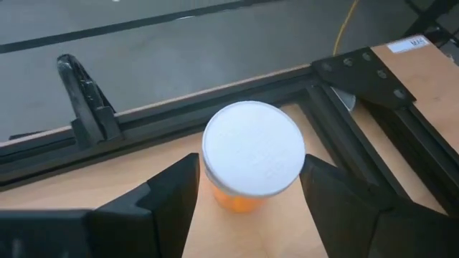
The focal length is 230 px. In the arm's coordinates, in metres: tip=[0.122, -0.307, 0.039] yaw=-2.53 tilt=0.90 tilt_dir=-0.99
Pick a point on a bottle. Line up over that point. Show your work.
Bottle: pixel (252, 155)
Going straight down, the gripper lands at: (251, 167)
Gap right in the image ~ -0.002 m
Gap up in the image ~ -0.001 m
Image right, in the arm's axes = (cos(yaw), sin(yaw)) = (cos(-2.53), sin(-2.53)) = (-0.819, -0.574)
Image up, in the arm's axes = (-sin(yaw), cos(yaw)) = (0.574, -0.819)
Move = gap right * image right + gap up * image up = -0.002 * (-0.819, -0.574) + (-0.001) * (0.574, -0.819) = (0.001, 0.002) m
Goal = tip + move = (0.122, -0.307) + (0.001, 0.002) = (0.123, -0.305) m
Length of the move = sqrt(0.001**2 + 0.002**2) = 0.002 m
Lined up already (within 0.02 m)? 0.002 < 0.02, so yes
